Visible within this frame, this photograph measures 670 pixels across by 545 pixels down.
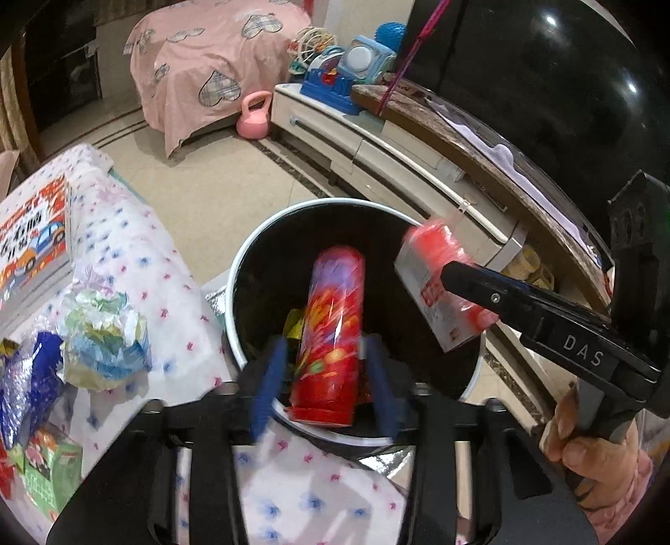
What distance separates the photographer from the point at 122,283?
0.17 meters

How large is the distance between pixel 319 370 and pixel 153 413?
2.49 inches

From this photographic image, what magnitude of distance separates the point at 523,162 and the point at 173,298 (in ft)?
3.08

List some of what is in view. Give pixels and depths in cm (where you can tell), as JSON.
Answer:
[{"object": "bin", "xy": [251, 268], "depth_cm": 18.6}, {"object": "bench", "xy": [138, 268], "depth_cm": 18.1}, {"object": "picture book", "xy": [32, 239]}, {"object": "red candy tube", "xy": [329, 336], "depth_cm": 10.1}]

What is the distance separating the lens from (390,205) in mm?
863

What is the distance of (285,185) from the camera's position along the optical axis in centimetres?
101.9

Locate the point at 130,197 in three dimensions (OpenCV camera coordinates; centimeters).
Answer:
(-24.3, -9.8, 25.0)

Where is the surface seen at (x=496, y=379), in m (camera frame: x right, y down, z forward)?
(0.608, 0.363, 0.696)

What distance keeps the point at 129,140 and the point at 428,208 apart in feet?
5.53

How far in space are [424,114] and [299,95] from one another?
55.0cm

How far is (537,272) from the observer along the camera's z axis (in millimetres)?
624

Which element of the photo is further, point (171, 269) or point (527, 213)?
point (527, 213)

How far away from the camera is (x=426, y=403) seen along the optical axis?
0.222 ft

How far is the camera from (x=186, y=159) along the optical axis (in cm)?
103.6

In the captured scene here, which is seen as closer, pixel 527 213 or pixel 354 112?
pixel 527 213

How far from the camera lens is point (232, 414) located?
0.07 metres

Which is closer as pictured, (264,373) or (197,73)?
(264,373)

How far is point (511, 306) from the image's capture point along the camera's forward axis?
0.10 m
